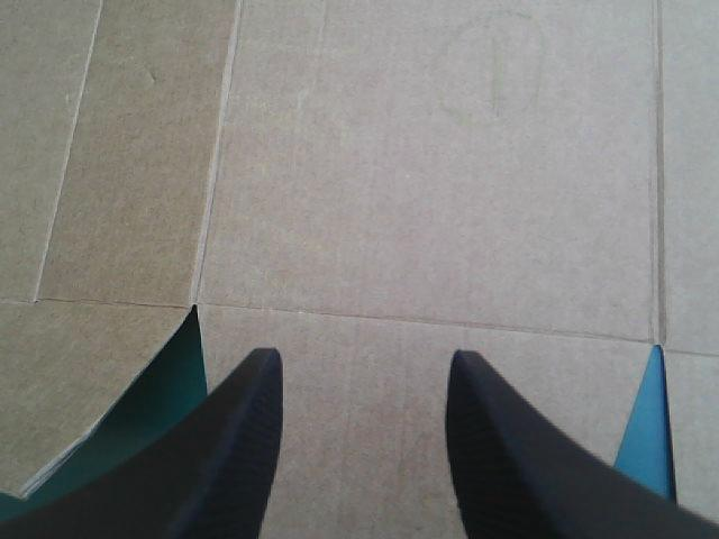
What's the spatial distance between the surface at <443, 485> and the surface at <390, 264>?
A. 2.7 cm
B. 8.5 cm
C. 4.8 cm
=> B. 8.5 cm
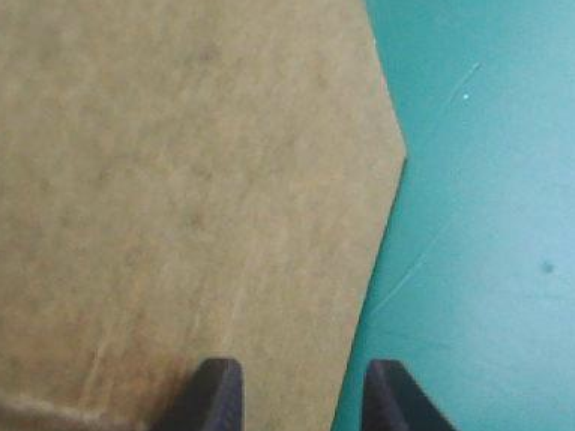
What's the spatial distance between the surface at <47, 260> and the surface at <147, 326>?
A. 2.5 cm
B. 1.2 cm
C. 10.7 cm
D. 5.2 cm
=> A. 2.5 cm
